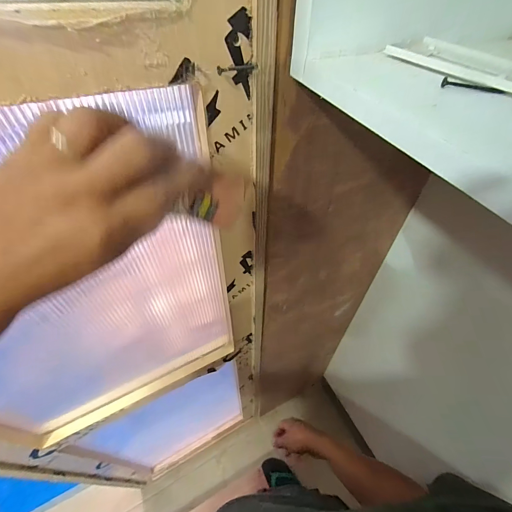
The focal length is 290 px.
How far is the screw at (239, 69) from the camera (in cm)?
25.4
